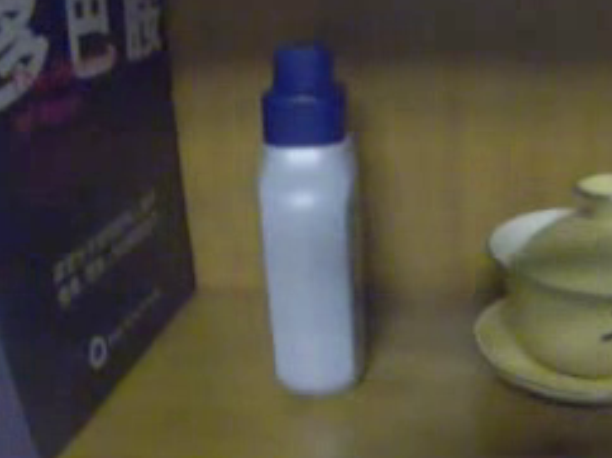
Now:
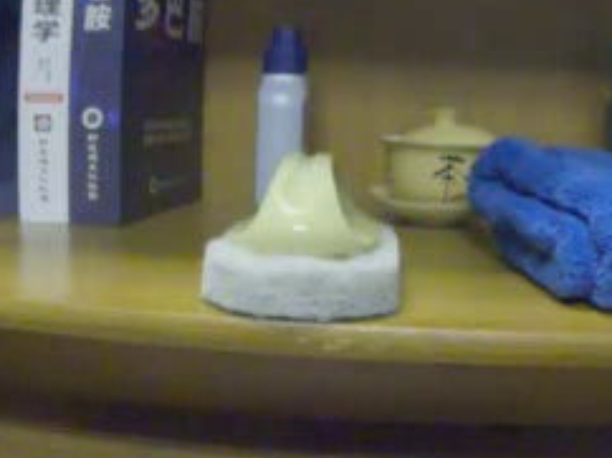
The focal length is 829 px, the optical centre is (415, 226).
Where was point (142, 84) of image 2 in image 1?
[38, 196]
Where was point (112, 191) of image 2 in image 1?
[11, 414]
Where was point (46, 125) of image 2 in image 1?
out of view
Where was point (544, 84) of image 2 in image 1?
out of view
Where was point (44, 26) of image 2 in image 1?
out of view
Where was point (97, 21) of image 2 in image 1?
out of view
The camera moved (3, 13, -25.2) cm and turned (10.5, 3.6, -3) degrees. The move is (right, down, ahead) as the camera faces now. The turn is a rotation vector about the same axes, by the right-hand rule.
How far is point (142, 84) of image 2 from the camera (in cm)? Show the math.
Same point in image 1: (38, 196)
Lens distortion: too large to triangulate
Estimated depth ~ 48.7 cm
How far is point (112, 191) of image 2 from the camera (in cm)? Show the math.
Same point in image 1: (11, 414)
Lens distortion: too large to triangulate
Estimated depth ~ 46.5 cm
